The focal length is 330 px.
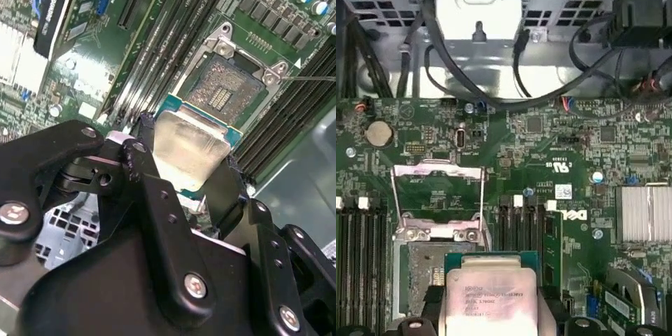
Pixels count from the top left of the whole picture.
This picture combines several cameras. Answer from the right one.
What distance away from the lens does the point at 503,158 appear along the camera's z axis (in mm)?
259

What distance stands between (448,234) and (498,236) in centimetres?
3.9

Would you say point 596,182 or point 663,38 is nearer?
point 663,38

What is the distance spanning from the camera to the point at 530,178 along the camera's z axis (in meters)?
0.262

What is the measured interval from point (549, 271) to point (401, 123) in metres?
0.160

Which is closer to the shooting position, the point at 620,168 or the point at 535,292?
the point at 535,292

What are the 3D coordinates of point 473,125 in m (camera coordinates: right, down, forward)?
(-0.025, -0.034, 0.262)

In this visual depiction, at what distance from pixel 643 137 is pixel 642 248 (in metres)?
0.087

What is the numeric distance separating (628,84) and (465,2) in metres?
0.162

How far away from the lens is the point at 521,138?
0.264 meters

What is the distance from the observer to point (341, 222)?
0.243 meters

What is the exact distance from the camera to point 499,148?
0.262m

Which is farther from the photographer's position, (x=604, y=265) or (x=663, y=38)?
(x=604, y=265)

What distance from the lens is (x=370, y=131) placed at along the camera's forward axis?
0.819ft

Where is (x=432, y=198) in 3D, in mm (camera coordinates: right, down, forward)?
(-56, 24, 255)

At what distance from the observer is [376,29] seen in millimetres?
270

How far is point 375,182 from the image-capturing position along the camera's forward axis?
0.828 feet
